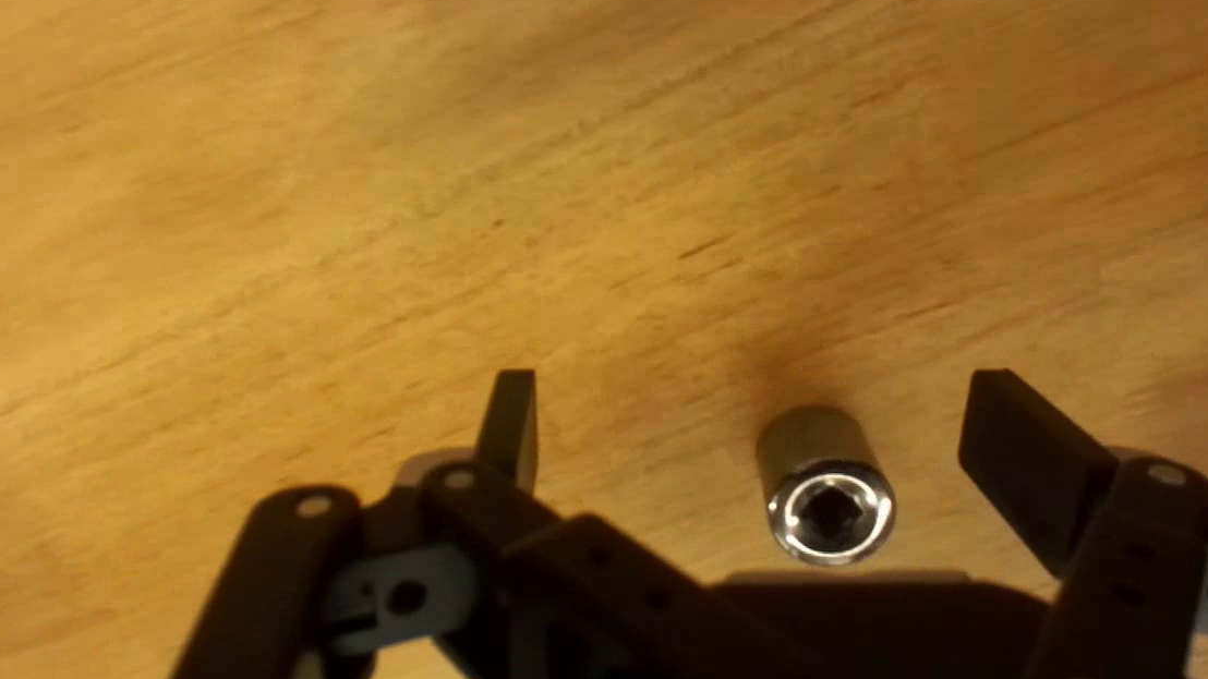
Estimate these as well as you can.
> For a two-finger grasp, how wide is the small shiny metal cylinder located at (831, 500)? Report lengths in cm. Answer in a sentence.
In reality, the small shiny metal cylinder located at (831, 500) is 2.6 centimetres wide.
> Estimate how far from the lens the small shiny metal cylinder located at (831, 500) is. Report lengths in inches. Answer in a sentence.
Relative to the camera, the small shiny metal cylinder located at (831, 500) sits at a depth of 6.9 inches.
